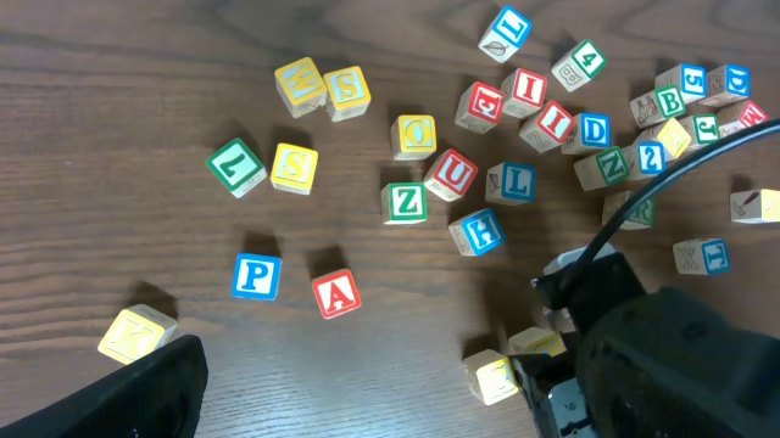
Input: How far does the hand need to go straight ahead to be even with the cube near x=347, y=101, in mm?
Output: 245 mm
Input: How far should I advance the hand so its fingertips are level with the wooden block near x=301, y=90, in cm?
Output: 24.0 cm
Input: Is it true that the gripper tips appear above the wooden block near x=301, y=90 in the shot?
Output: no
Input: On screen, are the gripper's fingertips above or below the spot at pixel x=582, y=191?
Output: below
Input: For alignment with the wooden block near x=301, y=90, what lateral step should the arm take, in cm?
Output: left by 6.9 cm
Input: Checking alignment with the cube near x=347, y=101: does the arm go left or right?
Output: left
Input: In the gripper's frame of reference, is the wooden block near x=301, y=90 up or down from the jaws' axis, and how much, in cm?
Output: up by 2.8 cm
